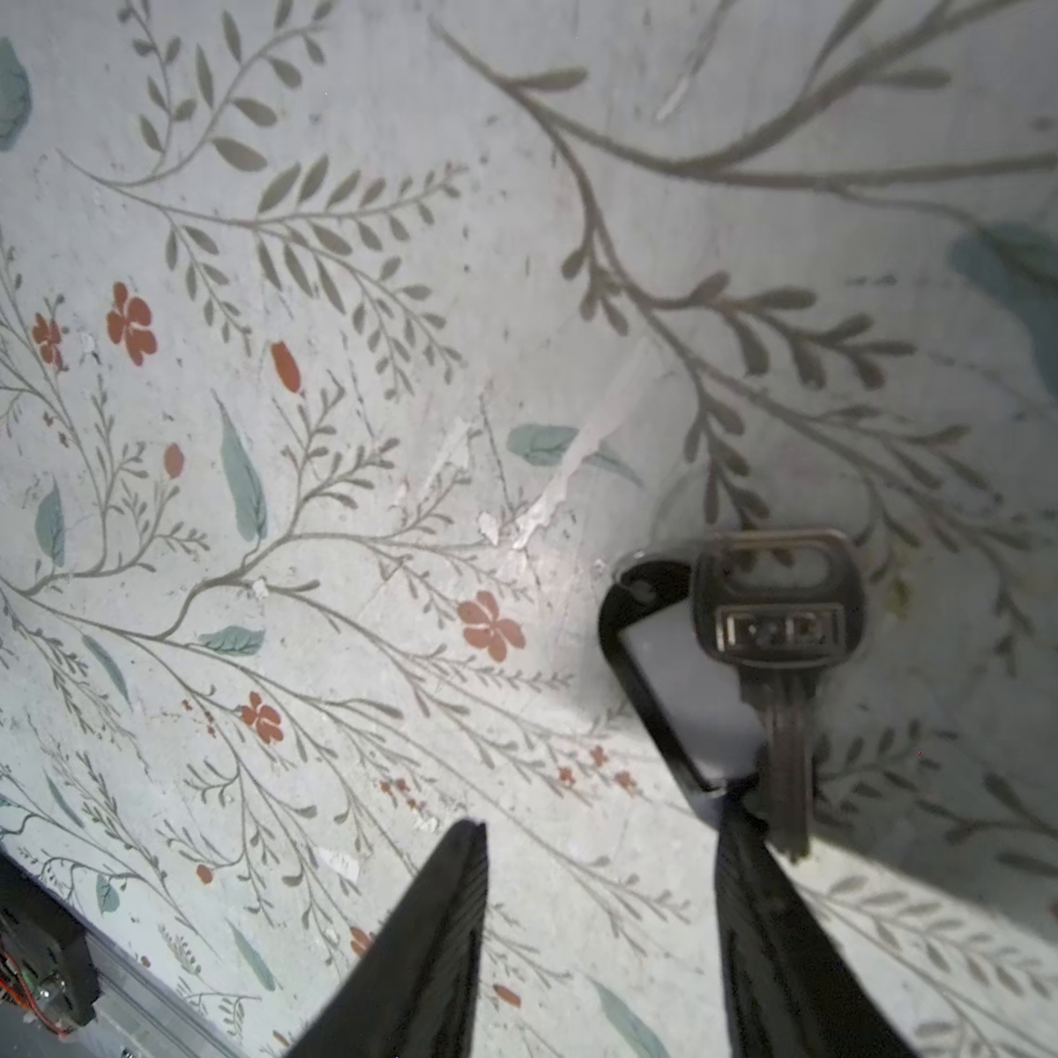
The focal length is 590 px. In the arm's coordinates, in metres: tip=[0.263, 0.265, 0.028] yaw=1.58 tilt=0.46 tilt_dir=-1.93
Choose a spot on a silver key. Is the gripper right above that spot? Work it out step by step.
Silver key: at (781, 631)
Where the gripper would land: (639, 773)
Offset right in the picture ~ 0.023 m
Offset up in the picture ~ 0.036 m
Picture right, in the arm's axes = (cos(yaw), sin(yaw)) = (cos(1.58), sin(1.58)) = (-0.009, 1.000)
Picture up, in the arm's axes = (-sin(yaw), cos(yaw)) = (-1.000, -0.009)
Move = offset right * picture right + offset up * picture up = 0.023 * (-0.009, 1.000) + 0.036 * (-1.000, -0.009) = (-0.036, 0.023) m
Target = tip + move = (0.263, 0.265) + (-0.036, 0.023) = (0.227, 0.288) m
Distance to move = sqrt((-0.036)**2 + 0.023**2) = 0.043 m
Lined up (within 0.02 m)? 0.043 >= 0.02, so no
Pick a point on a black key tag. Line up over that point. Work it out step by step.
Black key tag: at (647, 677)
Where the gripper would land: (639, 773)
Offset right in the picture ~ 0.002 m
Offset up in the picture ~ 0.022 m
Picture right, in the arm's axes = (cos(yaw), sin(yaw)) = (cos(1.58), sin(1.58)) = (-0.009, 1.000)
Picture up, in the arm's axes = (-sin(yaw), cos(yaw)) = (-1.000, -0.009)
Move = offset right * picture right + offset up * picture up = 0.002 * (-0.009, 1.000) + 0.022 * (-1.000, -0.009) = (-0.022, 0.002) m
Target = tip + move = (0.263, 0.265) + (-0.022, 0.002) = (0.241, 0.267) m
Distance to move = sqrt((-0.022)**2 + 0.002**2) = 0.022 m
Lined up before moving (within 0.02 m)? 0.022 >= 0.02, so no
